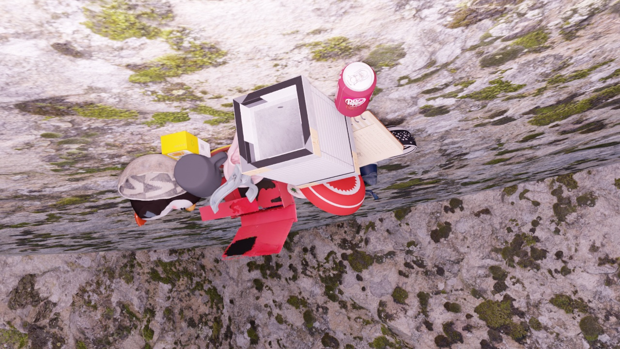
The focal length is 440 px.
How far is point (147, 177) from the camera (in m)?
1.034
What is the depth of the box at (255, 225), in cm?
128.7
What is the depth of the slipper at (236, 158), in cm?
101.5
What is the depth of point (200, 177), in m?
0.939
